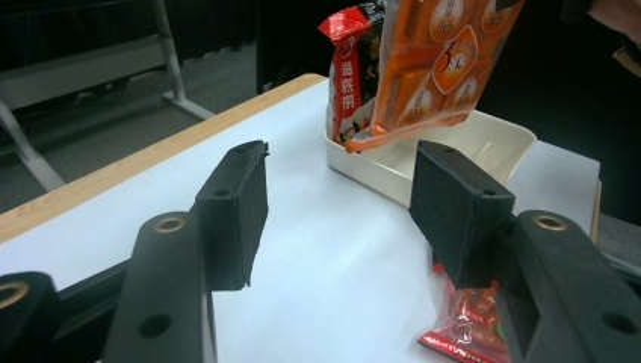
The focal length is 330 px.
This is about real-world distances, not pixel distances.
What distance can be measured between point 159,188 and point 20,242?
145 millimetres

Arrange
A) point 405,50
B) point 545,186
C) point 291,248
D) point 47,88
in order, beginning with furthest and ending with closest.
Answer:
1. point 47,88
2. point 545,186
3. point 291,248
4. point 405,50

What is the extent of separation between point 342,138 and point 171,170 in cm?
23.7

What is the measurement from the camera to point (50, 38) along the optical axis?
5.356 ft

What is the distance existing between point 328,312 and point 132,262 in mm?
269

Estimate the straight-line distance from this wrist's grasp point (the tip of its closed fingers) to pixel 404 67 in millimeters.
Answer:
204

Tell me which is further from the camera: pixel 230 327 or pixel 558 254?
pixel 230 327

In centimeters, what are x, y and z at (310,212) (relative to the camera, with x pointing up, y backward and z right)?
(-3.7, -40.2, -1.2)

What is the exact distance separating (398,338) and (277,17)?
1498mm

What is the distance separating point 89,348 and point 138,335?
2.7 cm

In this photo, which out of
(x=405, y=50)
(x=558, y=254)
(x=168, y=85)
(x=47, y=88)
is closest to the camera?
(x=558, y=254)

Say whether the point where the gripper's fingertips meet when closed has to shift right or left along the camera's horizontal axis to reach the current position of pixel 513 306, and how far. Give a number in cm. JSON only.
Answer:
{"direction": "right", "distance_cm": 3.9}

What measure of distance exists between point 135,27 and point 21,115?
2.562 feet

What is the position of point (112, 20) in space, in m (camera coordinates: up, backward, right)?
(0.918, -1.848, -1.180)

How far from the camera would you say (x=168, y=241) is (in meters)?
0.067

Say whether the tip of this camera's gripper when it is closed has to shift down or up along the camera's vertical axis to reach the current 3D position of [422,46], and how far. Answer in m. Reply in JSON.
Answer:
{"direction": "up", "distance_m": 0.107}

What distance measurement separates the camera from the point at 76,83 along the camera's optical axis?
1.489 m

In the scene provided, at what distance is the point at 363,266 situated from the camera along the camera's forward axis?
13.63 inches

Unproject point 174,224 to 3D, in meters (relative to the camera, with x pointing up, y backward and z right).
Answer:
(-0.010, -0.074, -0.033)

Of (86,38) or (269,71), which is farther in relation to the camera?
(86,38)

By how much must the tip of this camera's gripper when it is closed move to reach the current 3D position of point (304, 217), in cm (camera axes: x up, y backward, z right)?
(-4.7, -28.8, -2.4)

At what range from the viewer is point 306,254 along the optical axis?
353mm

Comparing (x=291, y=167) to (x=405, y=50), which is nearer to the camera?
(x=405, y=50)

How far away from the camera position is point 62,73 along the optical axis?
4.685 ft

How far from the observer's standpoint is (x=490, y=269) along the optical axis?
0.275 ft

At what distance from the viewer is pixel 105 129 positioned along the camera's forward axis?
1.712 metres

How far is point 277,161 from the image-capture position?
47.9 cm
